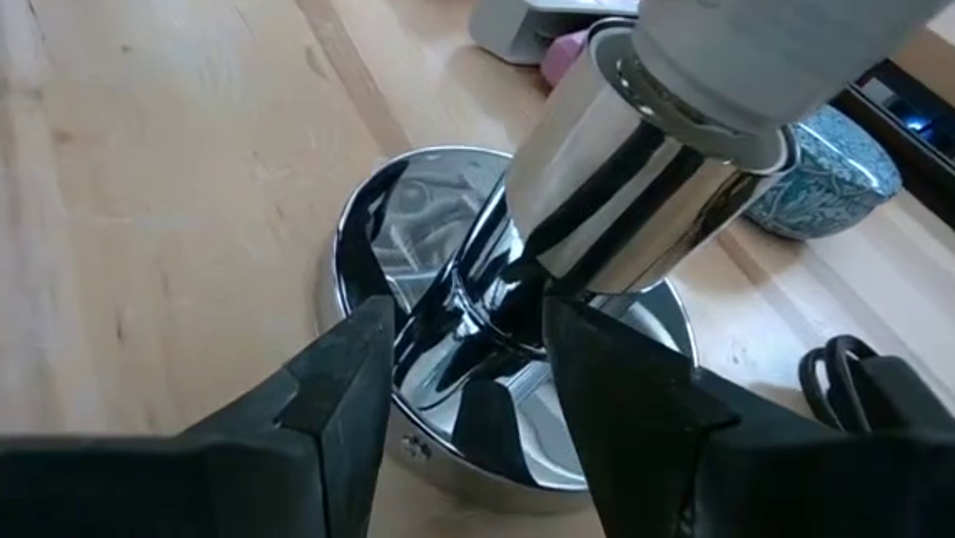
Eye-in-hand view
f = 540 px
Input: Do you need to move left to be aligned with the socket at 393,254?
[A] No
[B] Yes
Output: [B]
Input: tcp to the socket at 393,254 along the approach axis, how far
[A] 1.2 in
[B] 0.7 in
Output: [A]
